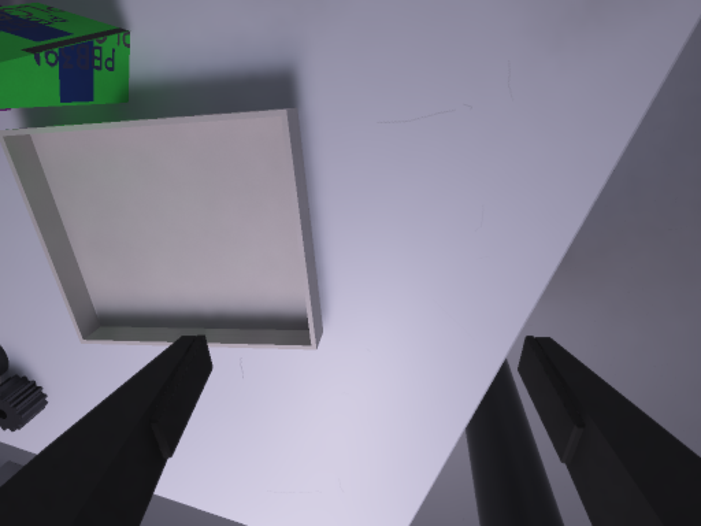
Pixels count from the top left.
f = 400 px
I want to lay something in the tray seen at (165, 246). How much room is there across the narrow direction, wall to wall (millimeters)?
123
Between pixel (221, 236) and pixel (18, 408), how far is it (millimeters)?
209
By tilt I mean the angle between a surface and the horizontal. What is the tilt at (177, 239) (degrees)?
0
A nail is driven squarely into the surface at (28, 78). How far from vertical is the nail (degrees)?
90
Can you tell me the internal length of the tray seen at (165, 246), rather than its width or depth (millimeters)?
148
